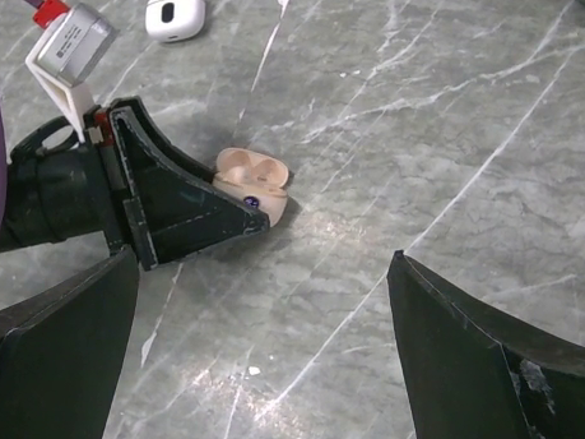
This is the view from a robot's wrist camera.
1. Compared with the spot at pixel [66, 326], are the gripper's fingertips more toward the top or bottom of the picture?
top
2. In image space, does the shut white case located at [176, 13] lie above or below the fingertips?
above
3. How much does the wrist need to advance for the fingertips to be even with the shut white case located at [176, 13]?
30.8 cm
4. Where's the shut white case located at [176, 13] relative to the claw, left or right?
left
